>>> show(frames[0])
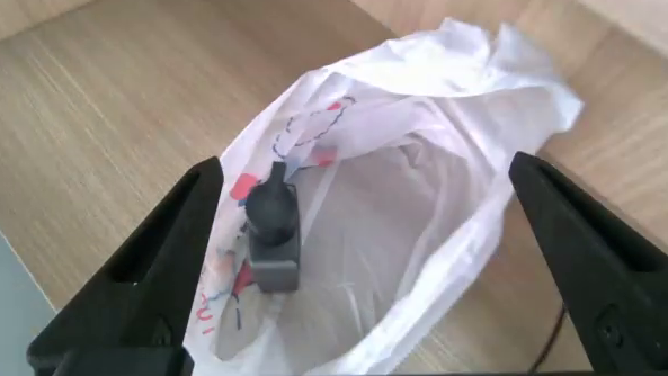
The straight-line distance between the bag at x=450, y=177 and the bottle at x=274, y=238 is 21cm.
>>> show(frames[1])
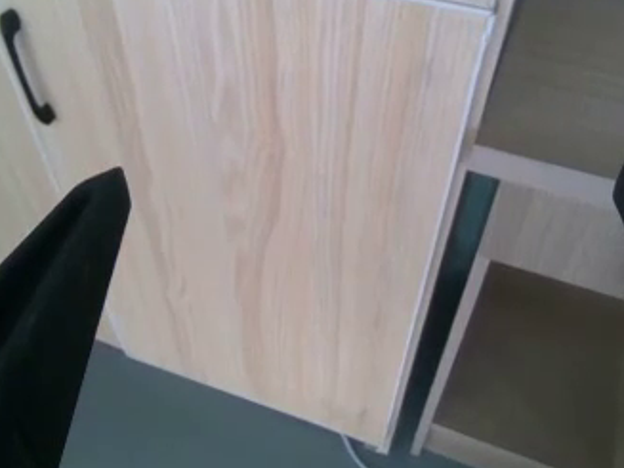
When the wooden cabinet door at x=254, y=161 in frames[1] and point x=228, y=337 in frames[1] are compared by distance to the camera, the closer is the wooden cabinet door at x=254, y=161 in frames[1].
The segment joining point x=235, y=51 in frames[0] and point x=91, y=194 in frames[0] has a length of 22cm.
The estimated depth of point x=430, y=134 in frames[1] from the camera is 50cm.
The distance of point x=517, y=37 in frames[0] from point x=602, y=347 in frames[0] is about 22cm.
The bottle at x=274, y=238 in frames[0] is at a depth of 23cm.
